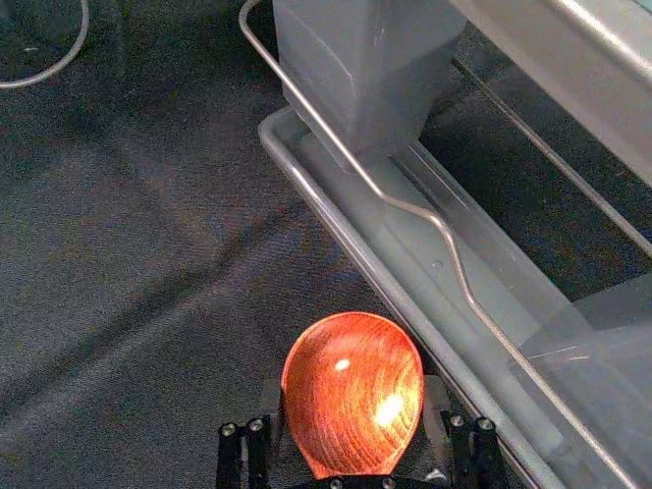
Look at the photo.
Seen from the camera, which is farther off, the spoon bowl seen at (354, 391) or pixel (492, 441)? It would be the spoon bowl seen at (354, 391).
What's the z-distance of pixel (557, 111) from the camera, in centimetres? Roughly 25.3 centimetres.
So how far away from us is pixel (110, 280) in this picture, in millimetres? Around 202 millimetres.
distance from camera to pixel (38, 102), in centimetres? Maybe 23.6 centimetres.
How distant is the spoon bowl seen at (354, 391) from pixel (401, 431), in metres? Looks like 0.026 metres.
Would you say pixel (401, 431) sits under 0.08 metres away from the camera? no
